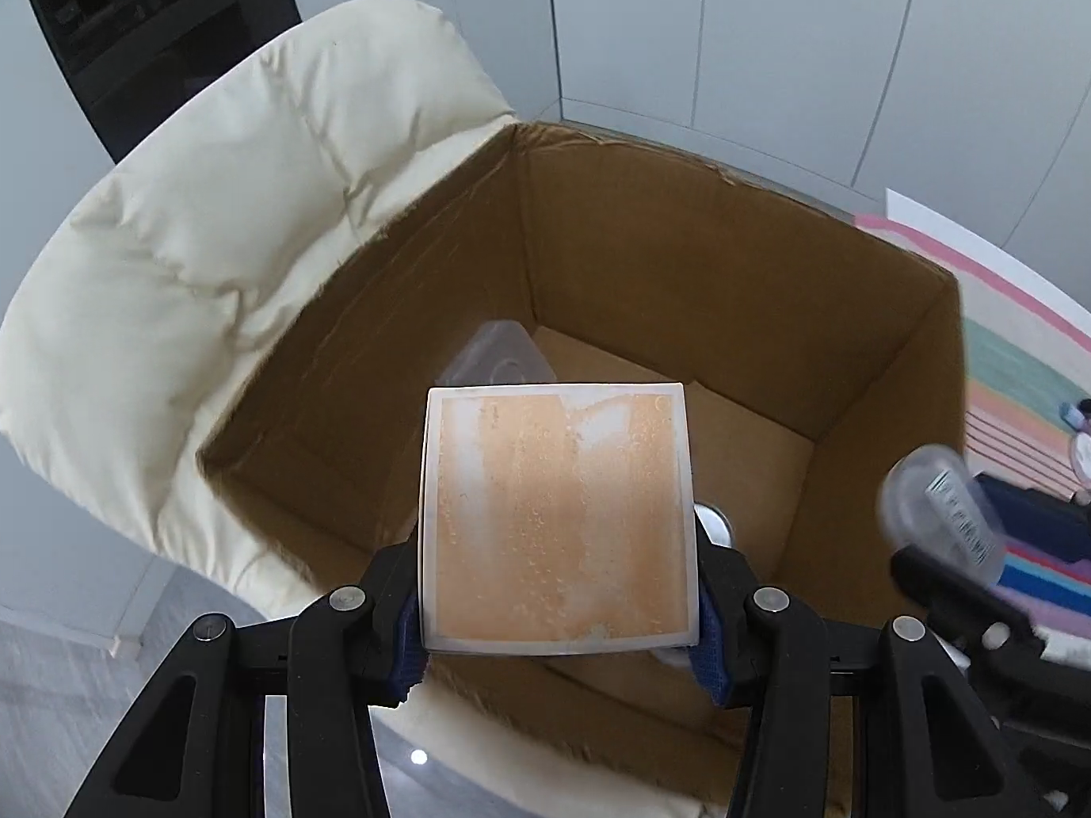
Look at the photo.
### To grasp the orange-and-white box, what opening width is needed (cm)? Just the number.
5.1

### which is nearer, the cream cushioned chair or the orange-and-white box
orange-and-white box

